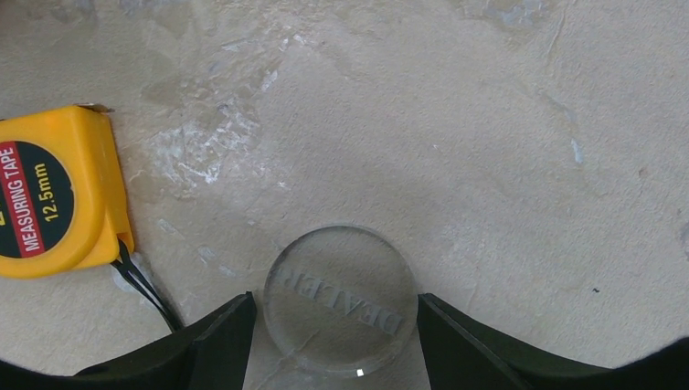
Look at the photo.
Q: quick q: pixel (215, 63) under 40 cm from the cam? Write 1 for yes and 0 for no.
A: 1
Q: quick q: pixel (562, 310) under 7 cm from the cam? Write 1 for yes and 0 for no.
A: 0
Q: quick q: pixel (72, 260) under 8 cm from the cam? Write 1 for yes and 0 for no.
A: 0
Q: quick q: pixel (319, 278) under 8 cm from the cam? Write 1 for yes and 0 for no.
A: 0
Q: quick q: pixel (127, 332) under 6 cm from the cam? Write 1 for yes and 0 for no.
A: 0
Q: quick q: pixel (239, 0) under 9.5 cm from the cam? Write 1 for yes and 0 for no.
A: 0
